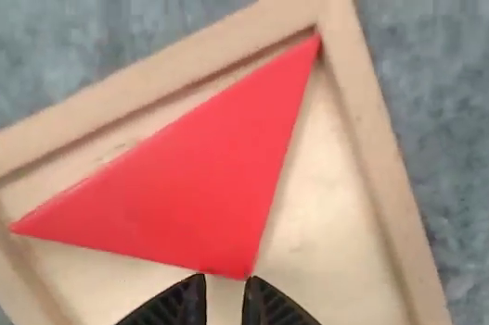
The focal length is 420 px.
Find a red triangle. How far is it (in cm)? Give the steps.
Location: (184, 205)
Opposite edges: (162, 129), (252, 271)
Apparent size = √((252 - 162)² + (271 - 129)²) = 168 px
Physical size ≈ 4.9 cm
Depth = focal length · physical size / apparent size = 420 · 4.9 / 168 = 12.2 cm
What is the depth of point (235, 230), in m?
0.121
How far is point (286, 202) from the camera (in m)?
0.126
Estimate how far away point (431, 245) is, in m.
0.136
